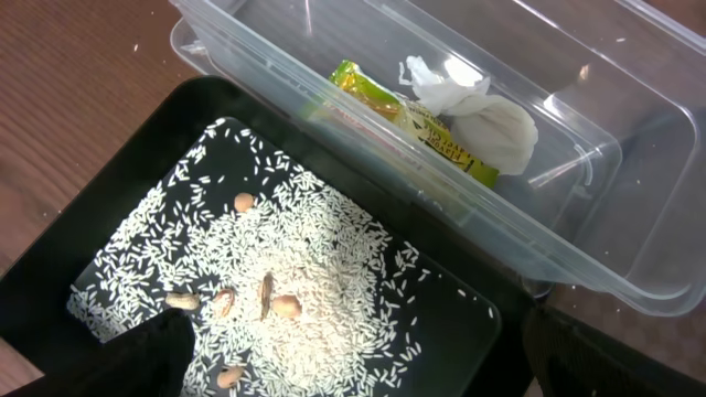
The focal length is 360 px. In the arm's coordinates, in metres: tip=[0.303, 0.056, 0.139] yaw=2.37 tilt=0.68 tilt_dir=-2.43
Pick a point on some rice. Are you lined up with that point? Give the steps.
Rice: at (320, 287)
Going straight down, the gripper lands at: (336, 298)
Error right in the picture ≈ -0.011 m
Error up in the picture ≈ 0.007 m
Picture right, in the arm's axes = (cos(yaw), sin(yaw)) = (cos(2.37), sin(2.37)) = (-0.717, 0.697)
Picture up, in the arm's axes = (-sin(yaw), cos(yaw)) = (-0.697, -0.717)
Move = error right × picture right + error up × picture up = -0.011 × (-0.717, 0.697) + 0.007 × (-0.697, -0.717) = (0.003, -0.013) m
Target = tip + move = (0.303, 0.056) + (0.003, -0.013) = (0.306, 0.043) m
Length of the move = √(0.003² + (-0.013)²) = 0.013 m
Lined up (within 0.02 m)? 0.013 < 0.02, so yes
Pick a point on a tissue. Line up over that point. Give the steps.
Tissue: at (485, 116)
Going straight down, the gripper lands at: (336, 298)
Error right in the picture ≈ 0.094 m
Error up in the picture ≈ 0.116 m
Picture right, in the arm's axes = (cos(yaw), sin(yaw)) = (cos(2.37), sin(2.37)) = (-0.717, 0.697)
Picture up, in the arm's axes = (-sin(yaw), cos(yaw)) = (-0.697, -0.717)
Move = error right × picture right + error up × picture up = 0.094 × (-0.717, 0.697) + 0.116 × (-0.697, -0.717) = (-0.148, -0.018) m
Target = tip + move = (0.303, 0.056) + (-0.148, -0.018) = (0.155, 0.038) m
Length of the move = √((-0.148)² + (-0.018)²) = 0.149 m
Already lined up (within 0.02 m)? 0.149 ≥ 0.02, so no
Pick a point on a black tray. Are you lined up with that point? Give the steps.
Black tray: at (154, 145)
Going straight down, the gripper lands at: (336, 298)
Error right in the picture ≈ -0.121 m
Error up in the picture ≈ 0.096 m
Picture right, in the arm's axes = (cos(yaw), sin(yaw)) = (cos(2.37), sin(2.37)) = (-0.717, 0.697)
Picture up, in the arm's axes = (-sin(yaw), cos(yaw)) = (-0.697, -0.717)
Move = error right × picture right + error up × picture up = -0.121 × (-0.717, 0.697) + 0.096 × (-0.697, -0.717) = (0.020, -0.153) m
Target = tip + move = (0.303, 0.056) + (0.020, -0.153) = (0.323, -0.097) m
Length of the move = √(0.020² + (-0.153)²) = 0.154 m
Lined up (within 0.02 m)? 0.154 ≥ 0.02, so no
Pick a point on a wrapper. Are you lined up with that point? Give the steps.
Wrapper: at (375, 93)
Going straight down, the gripper lands at: (336, 298)
Error right in the picture ≈ 0.023 m
Error up in the picture ≈ 0.138 m
Picture right, in the arm's axes = (cos(yaw), sin(yaw)) = (cos(2.37), sin(2.37)) = (-0.717, 0.697)
Picture up, in the arm's axes = (-sin(yaw), cos(yaw)) = (-0.697, -0.717)
Move = error right × picture right + error up × picture up = 0.023 × (-0.717, 0.697) + 0.138 × (-0.697, -0.717) = (-0.113, -0.083) m
Target = tip + move = (0.303, 0.056) + (-0.113, -0.083) = (0.190, -0.027) m
Length of the move = √((-0.113)² + (-0.083)²) = 0.140 m
Lined up (within 0.02 m)? 0.140 ≥ 0.02, so no
